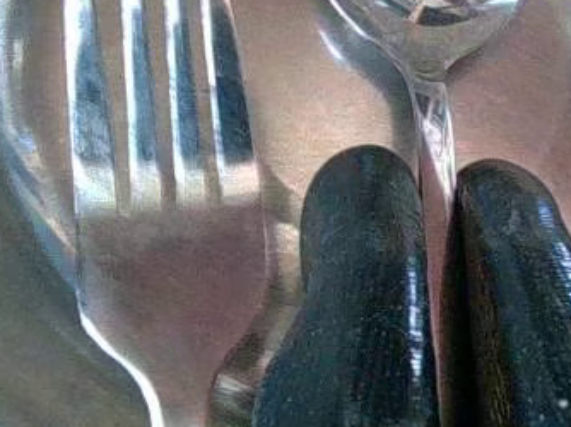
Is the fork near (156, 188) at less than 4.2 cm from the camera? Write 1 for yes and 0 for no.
0
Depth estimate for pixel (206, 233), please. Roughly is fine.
10 cm.
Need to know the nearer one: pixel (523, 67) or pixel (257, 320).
Pixel (257, 320).
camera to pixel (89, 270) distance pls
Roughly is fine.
10 cm.
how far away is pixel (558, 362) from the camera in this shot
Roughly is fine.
6 cm.
